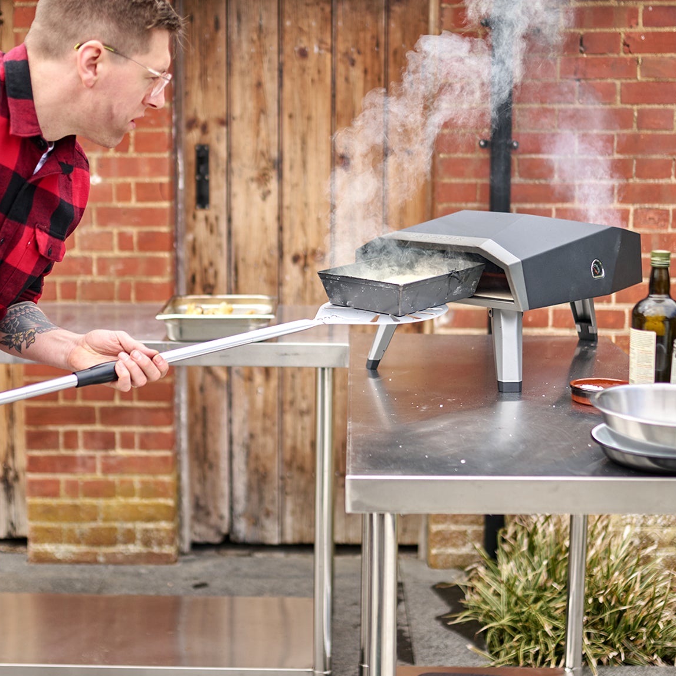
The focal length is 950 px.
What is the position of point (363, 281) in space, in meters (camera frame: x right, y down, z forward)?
(0.07, -0.15, 2.52)

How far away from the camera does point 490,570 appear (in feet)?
13.3

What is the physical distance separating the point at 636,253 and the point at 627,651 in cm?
160

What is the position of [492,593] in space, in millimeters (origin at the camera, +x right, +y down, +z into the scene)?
(607, 1004, 3818)

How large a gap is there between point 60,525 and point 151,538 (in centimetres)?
41

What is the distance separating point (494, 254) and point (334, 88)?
2.03m

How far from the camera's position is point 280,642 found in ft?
11.2

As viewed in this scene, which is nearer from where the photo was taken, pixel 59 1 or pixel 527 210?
pixel 59 1

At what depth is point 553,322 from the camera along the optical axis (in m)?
4.17

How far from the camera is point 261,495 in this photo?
15.0 feet

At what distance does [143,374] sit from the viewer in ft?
7.36

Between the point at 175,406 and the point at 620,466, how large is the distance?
2791 mm

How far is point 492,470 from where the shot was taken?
192 centimetres

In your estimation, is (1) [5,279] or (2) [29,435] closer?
(1) [5,279]

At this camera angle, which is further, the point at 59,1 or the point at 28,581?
the point at 28,581

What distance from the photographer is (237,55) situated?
166 inches

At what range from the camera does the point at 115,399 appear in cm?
420

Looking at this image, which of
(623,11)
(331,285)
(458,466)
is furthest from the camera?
(623,11)

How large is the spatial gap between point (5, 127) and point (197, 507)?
112 inches

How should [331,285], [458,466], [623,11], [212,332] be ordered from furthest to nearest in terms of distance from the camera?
[623,11] → [212,332] → [331,285] → [458,466]

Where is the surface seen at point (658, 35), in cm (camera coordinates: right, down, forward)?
(135, -128, 400)

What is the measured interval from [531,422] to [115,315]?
2022mm

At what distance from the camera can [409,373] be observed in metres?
2.77
